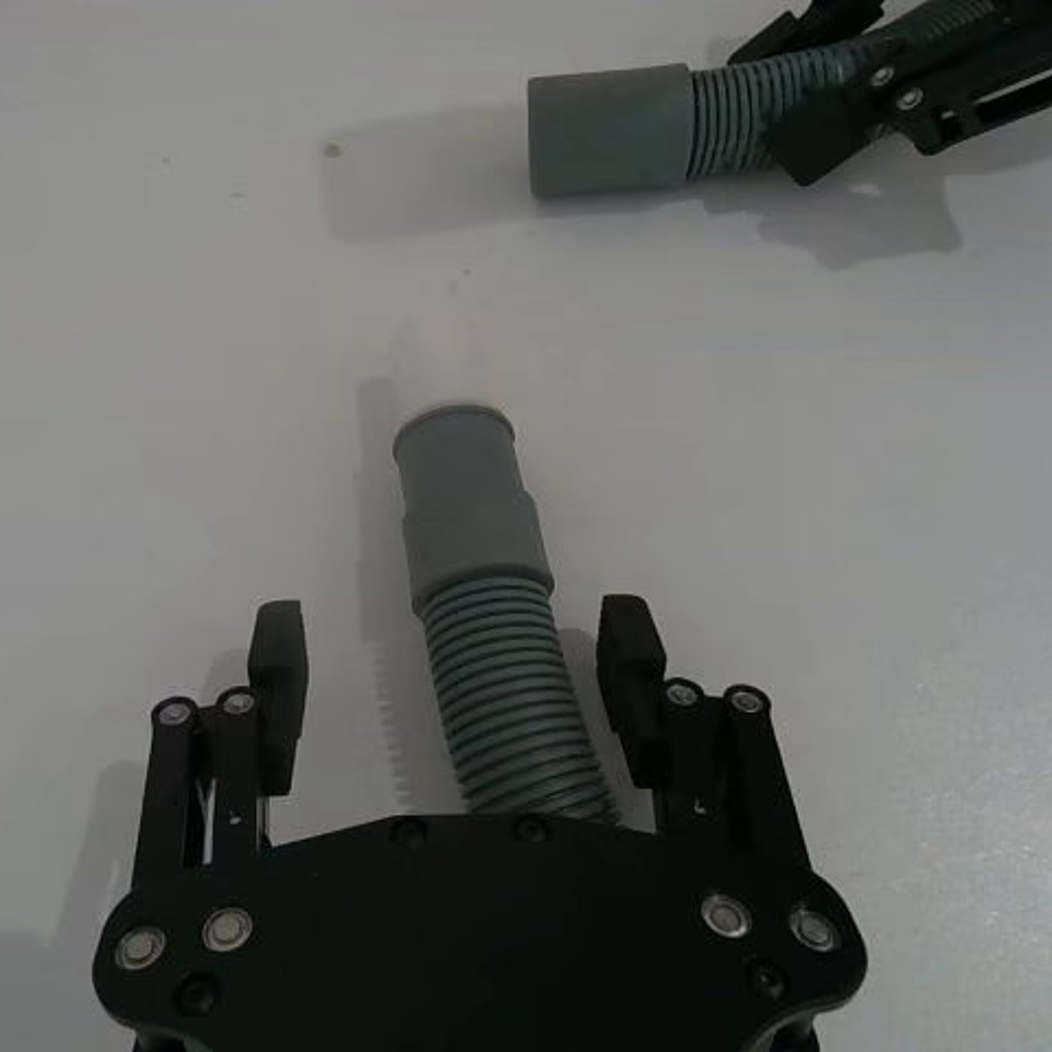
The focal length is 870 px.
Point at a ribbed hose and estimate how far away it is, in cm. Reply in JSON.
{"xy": [513, 724], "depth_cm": 15.7}
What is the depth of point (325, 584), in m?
0.198
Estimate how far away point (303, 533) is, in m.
0.204
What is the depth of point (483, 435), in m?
0.179
